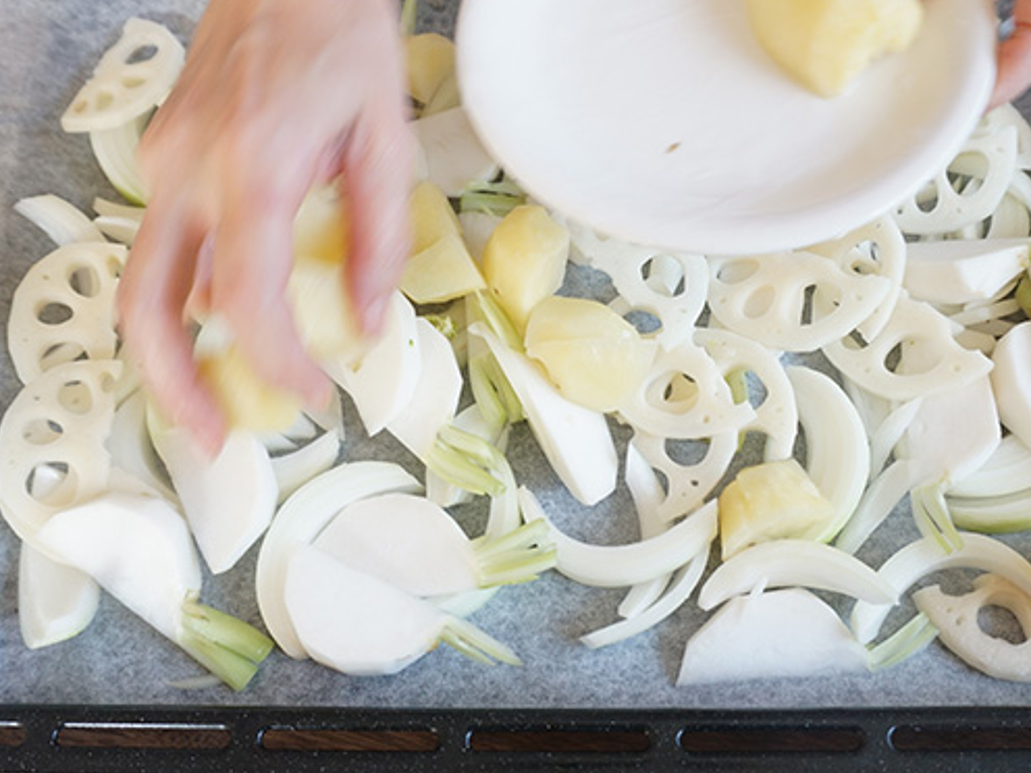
<question>Distance of the turnip slice with green stem @ 431,547 from the lens? A rough figure will do.</question>
<answer>In this image, the depth of the turnip slice with green stem @ 431,547 is roughly 0.42 metres.</answer>
<question>Please verify whether the lens is less than 0.2 metres from the white ceramic plate @ 686,63.</question>
<answer>no</answer>
<question>Range to the black baking tray @ 580,749? A rough figure will do.</question>
<answer>In camera coordinates, the black baking tray @ 580,749 has a depth of 0.40 metres.</answer>
<question>what depth is the peeled potato piece @ 828,5 at
A rough figure will do.</question>
<answer>From the viewpoint of this photo, the peeled potato piece @ 828,5 is 0.39 metres away.</answer>
<question>Is the point at 967,387 more distant from the camera than 0.9 metres?</question>
<answer>no</answer>
<question>Let me know the depth of the point at 408,454. A rough figure will do.</question>
<answer>Relative to the camera, the point at 408,454 sits at a depth of 0.45 metres.</answer>
